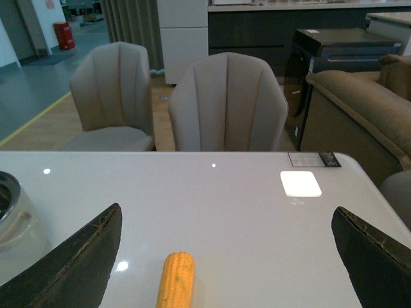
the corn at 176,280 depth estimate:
0.371 meters.
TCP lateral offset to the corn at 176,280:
Left: 0.051 meters.
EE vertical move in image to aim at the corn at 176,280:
Down.
